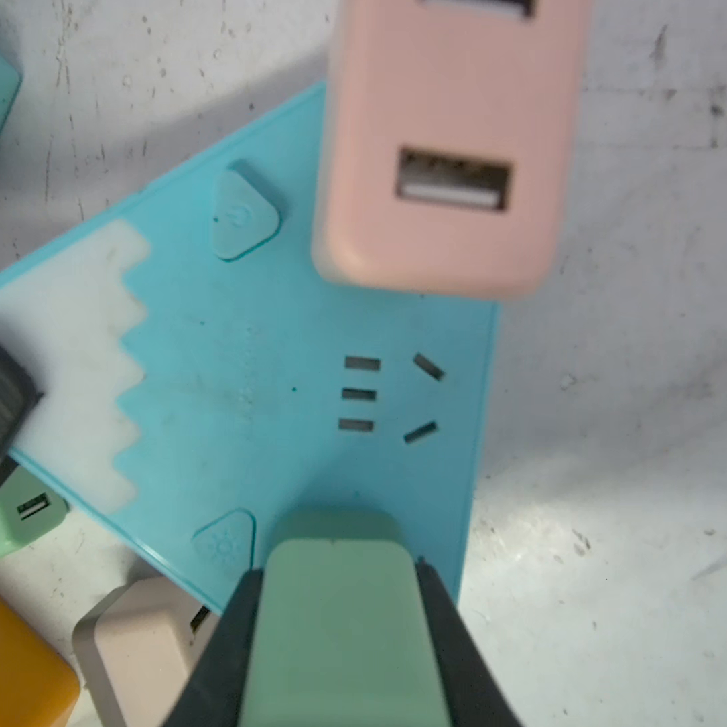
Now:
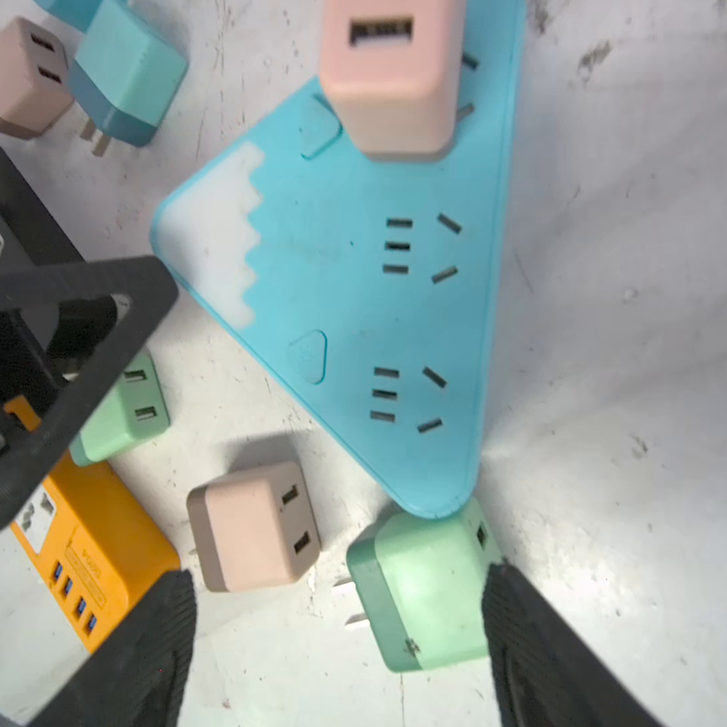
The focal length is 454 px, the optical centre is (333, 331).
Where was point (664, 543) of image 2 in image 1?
[609, 641]
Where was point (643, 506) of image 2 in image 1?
[588, 604]
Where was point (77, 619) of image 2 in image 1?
out of view
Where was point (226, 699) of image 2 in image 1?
out of view
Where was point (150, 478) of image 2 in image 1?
[30, 587]
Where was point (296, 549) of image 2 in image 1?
hidden
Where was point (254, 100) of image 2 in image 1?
[115, 131]
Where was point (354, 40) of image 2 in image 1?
moved
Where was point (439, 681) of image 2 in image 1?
out of view
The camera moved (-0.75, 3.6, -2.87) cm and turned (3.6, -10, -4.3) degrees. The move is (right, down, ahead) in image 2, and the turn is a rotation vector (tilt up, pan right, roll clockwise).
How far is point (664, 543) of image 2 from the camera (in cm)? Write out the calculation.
In image 1: (609, 641)
Lens distortion: small, but non-square pixels can throw off triangulation
Estimated depth ≈ 13.6 cm
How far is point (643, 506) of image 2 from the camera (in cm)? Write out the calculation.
In image 1: (588, 604)
Lens distortion: small, but non-square pixels can throw off triangulation
Estimated depth ≈ 13.9 cm
